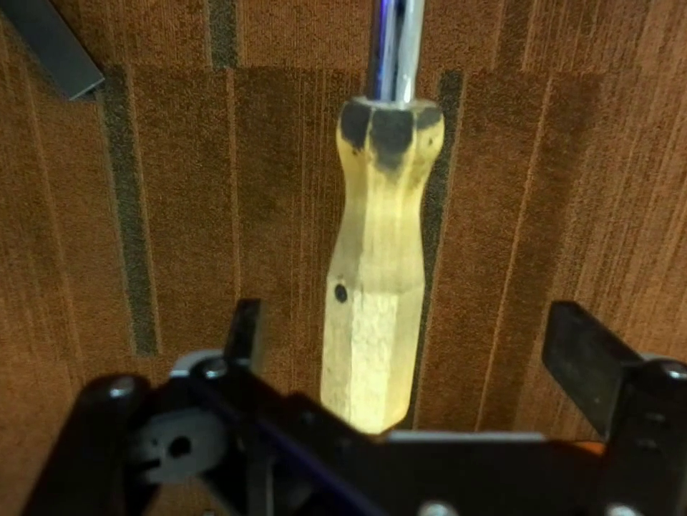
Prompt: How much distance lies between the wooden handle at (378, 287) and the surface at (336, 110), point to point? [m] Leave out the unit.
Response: 0.871

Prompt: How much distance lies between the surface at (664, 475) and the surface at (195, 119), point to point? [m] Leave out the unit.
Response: 0.968

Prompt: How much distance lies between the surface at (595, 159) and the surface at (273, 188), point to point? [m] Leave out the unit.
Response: 0.671

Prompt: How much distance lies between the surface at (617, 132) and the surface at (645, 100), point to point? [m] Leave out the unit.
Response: 0.076

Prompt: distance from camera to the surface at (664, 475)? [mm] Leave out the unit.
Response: 82

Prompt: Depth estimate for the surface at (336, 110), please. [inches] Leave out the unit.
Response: 39.1

